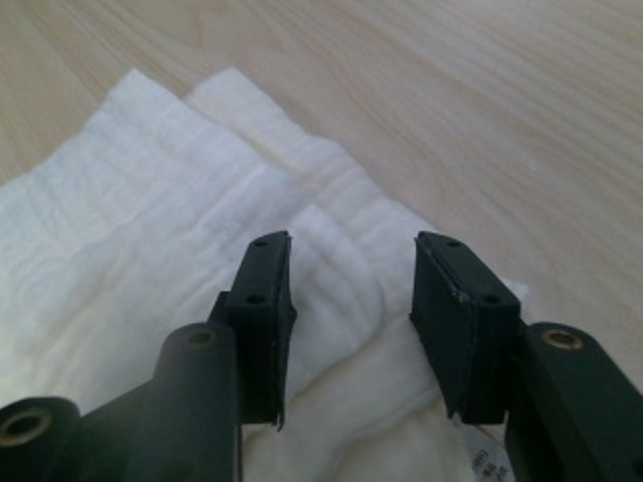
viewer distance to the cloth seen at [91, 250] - 4.8 inches.
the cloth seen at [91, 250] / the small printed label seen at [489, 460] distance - 4.4 inches.
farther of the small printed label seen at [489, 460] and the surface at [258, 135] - The surface at [258, 135].
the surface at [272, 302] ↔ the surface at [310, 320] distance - 1.1 inches.
